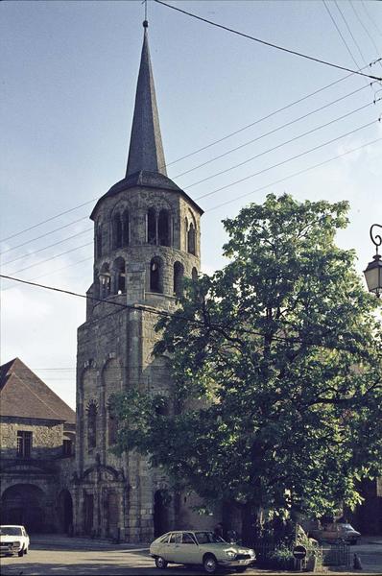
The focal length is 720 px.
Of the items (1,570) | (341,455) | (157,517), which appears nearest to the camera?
(1,570)

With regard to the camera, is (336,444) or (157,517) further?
(157,517)

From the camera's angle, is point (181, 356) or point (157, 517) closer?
point (181, 356)

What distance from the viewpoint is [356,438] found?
24.6 m

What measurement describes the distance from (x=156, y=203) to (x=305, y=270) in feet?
67.1

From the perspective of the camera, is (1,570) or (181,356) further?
(181,356)

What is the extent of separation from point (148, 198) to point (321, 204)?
19.0m

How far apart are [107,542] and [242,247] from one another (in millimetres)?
19274

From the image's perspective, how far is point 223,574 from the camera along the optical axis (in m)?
23.2

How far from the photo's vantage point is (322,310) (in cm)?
2622

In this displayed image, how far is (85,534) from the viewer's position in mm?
42625

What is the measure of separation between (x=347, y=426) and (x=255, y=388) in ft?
12.6

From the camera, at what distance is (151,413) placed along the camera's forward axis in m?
27.7

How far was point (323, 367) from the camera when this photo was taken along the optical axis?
84.6 feet

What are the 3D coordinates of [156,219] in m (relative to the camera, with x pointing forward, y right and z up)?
(45.03, -2.14, 4.31)

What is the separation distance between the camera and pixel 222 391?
26578 mm

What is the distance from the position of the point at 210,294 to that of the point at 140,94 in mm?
25309

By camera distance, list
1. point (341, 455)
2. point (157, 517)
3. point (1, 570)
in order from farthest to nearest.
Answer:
point (157, 517), point (341, 455), point (1, 570)

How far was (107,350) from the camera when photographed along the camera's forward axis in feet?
142

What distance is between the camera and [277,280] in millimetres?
26641

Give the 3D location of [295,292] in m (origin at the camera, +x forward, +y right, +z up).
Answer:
(26.58, 3.86, -0.16)

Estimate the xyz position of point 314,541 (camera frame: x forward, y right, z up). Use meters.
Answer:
(27.28, 4.70, -9.66)

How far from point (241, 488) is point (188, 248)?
2434cm
